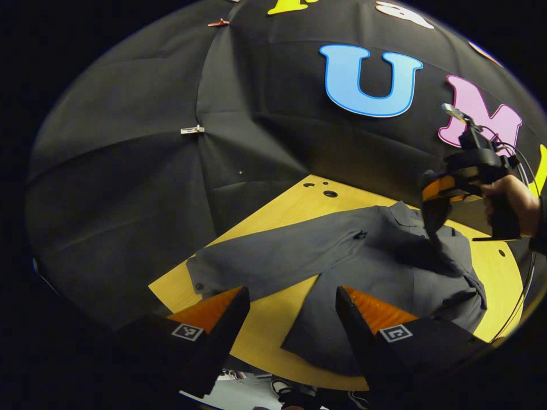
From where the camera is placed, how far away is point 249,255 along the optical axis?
0.36 meters

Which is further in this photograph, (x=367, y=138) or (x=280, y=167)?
(x=280, y=167)

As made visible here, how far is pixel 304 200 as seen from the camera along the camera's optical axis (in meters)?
0.61

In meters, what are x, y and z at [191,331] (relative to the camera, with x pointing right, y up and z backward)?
(-0.047, -0.076, -0.069)

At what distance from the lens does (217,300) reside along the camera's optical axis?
0.12 meters

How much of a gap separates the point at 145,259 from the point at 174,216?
23.4 cm

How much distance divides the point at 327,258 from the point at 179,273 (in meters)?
0.31

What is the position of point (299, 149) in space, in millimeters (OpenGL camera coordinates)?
(105, 267, -733)

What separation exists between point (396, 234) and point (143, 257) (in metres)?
0.88

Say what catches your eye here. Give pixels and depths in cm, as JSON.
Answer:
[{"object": "yellow bench", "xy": [272, 325], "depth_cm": 22.9}]

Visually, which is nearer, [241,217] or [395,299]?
[395,299]

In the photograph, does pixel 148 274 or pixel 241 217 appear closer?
pixel 148 274

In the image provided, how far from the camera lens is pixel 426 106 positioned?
0.32m

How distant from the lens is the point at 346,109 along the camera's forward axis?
19.14 inches

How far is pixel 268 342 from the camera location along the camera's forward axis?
0.20 meters

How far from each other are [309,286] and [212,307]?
9.51 inches

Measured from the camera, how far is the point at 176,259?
0.66 m

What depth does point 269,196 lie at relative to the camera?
892mm
